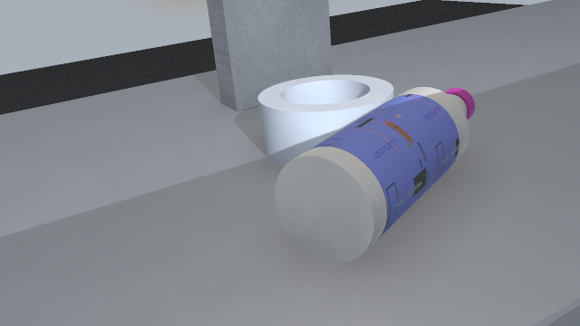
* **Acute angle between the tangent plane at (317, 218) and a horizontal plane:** 90°
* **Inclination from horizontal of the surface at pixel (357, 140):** 12°
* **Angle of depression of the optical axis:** 22°
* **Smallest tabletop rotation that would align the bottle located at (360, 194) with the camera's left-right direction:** 54°
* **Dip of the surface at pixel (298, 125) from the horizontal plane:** 90°
